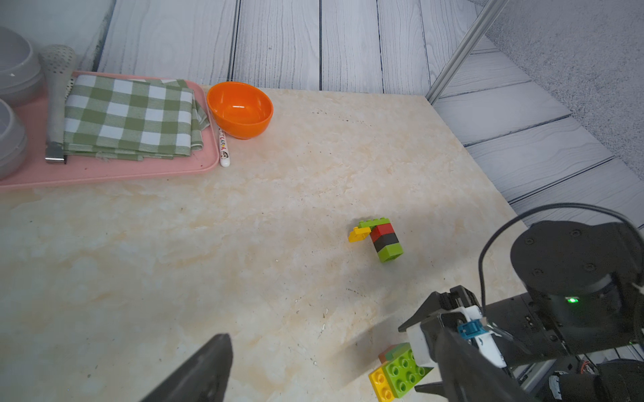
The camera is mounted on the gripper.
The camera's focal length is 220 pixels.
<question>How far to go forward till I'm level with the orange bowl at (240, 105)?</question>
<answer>~0.409 meters.</answer>
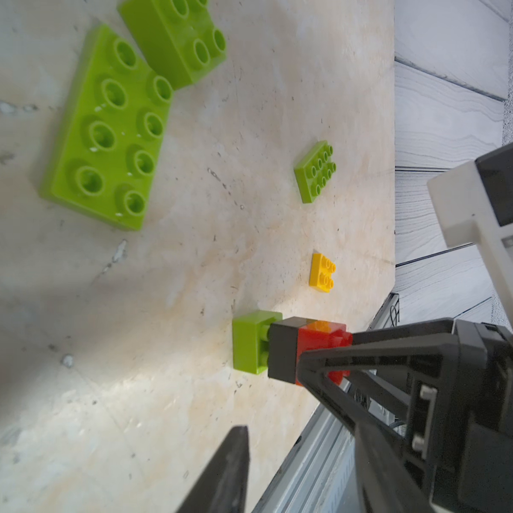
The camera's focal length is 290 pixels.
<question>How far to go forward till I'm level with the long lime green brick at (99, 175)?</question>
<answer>~0.040 meters.</answer>
